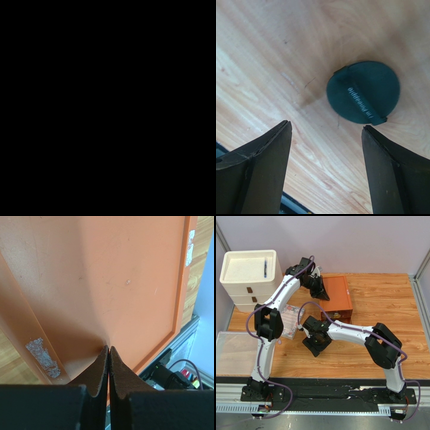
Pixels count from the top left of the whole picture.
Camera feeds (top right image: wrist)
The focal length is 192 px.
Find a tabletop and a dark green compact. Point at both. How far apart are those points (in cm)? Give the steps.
Tabletop: pixel (228, 57), depth ≈ 14.3 cm
Dark green compact: pixel (363, 92), depth ≈ 13.3 cm
Difference across the image ≈ 10.3 cm
Depth difference = 14.3 - 13.3 = 1.0 cm
Total distance = sqrt(difference across the image^2 + depth difference^2) = sqrt(10.3^2 + 1.0^2) = 10.3 cm
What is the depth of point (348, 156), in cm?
18.5
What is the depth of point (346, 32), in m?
0.121
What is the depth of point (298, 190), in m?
0.231
